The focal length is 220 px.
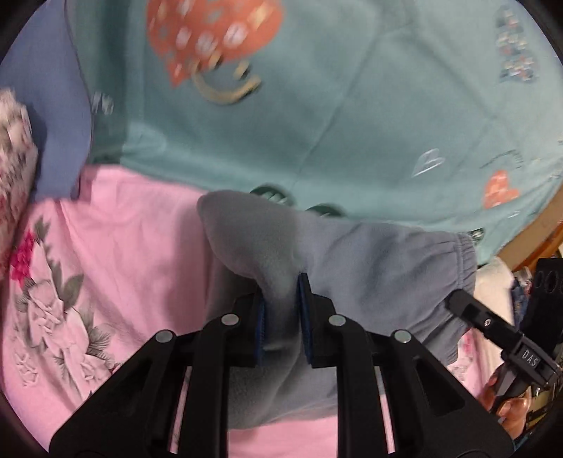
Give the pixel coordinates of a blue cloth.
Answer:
[46, 105]

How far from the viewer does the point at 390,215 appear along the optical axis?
0.310 meters

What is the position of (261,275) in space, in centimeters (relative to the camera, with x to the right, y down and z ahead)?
(-0.9, 2.2, 9.3)

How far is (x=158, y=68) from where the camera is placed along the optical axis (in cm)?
15.9

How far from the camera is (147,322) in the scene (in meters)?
0.160

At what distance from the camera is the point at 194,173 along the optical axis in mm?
261

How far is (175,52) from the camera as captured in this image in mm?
142

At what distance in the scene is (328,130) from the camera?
21.9 cm

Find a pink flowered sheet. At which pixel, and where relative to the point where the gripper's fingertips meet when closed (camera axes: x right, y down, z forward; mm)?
[123, 246], offset (-159, -12, 45)

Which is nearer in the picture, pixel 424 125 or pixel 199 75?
pixel 199 75

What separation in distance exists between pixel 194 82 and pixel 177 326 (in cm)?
24.1

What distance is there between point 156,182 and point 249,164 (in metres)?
0.118

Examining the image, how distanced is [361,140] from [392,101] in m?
0.060

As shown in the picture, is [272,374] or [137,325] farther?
[137,325]

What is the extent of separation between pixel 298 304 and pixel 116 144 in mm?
317

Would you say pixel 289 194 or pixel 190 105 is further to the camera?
pixel 289 194

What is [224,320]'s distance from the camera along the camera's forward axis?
74 millimetres

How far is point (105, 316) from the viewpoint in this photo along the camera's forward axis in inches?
5.45

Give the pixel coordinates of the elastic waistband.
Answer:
(464, 260)

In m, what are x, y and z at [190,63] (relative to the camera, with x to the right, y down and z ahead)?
(-0.089, -0.156, 0.153)
